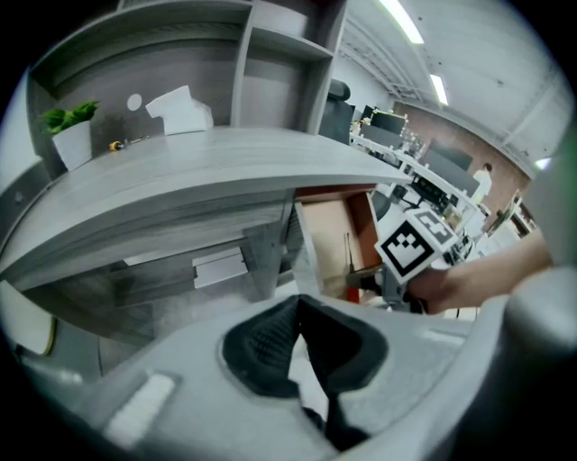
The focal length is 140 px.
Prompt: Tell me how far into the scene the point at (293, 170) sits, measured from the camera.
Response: approximately 0.099 m

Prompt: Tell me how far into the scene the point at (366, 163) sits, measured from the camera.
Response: approximately 0.195 m

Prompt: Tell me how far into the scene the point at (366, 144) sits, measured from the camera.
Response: approximately 1.949 m

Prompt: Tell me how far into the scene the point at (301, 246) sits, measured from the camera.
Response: approximately 0.189 m

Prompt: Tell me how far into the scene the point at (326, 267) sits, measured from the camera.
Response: approximately 0.261 m

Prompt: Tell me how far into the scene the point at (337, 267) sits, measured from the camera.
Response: approximately 0.272 m

